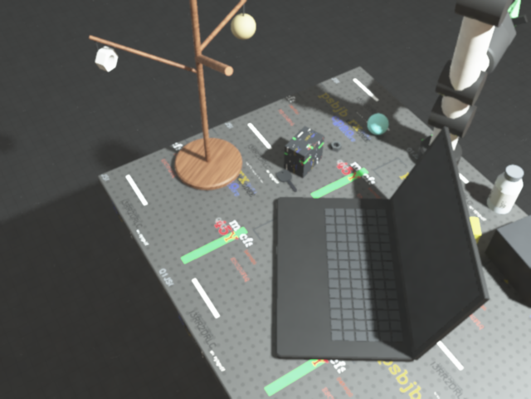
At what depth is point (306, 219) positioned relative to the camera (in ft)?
3.633

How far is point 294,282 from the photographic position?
102.4 cm

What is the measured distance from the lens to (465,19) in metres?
0.930

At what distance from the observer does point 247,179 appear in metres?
1.184

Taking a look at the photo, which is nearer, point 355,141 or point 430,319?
point 430,319

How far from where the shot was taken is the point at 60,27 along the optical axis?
2904mm

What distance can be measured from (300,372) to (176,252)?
306 mm

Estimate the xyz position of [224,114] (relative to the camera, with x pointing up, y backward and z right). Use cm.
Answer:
(35.2, -253.3, -17.0)

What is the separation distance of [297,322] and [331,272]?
4.44 inches

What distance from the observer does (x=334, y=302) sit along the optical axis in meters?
0.999

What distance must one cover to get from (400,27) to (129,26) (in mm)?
1292

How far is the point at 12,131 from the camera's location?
8.069 ft

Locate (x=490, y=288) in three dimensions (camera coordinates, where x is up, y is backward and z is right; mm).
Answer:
(-151, -1032, 380)

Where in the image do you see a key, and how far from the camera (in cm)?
(286, 178), 118.3 cm

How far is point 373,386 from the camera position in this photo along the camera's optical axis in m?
0.922

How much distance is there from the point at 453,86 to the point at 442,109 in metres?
0.071

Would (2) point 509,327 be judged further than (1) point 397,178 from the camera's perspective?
No

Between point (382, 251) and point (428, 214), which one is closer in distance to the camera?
point (428, 214)

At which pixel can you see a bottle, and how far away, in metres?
[505, 189], 1.087 metres
